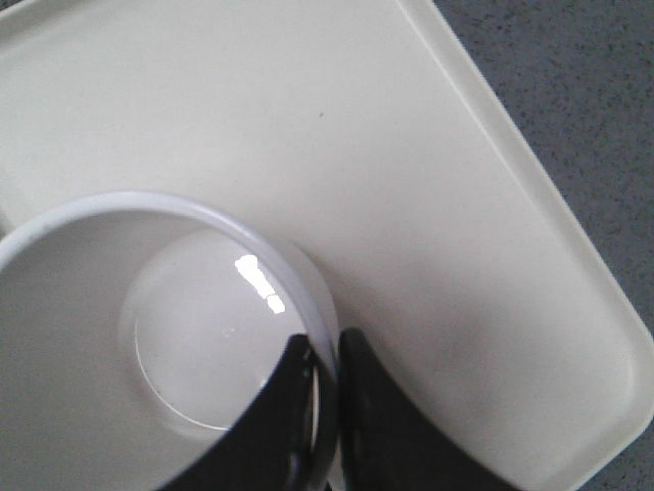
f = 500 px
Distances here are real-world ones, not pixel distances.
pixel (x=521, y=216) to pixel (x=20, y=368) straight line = 21 centimeters
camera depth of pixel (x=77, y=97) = 22 centimeters
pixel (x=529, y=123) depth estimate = 26 centimeters
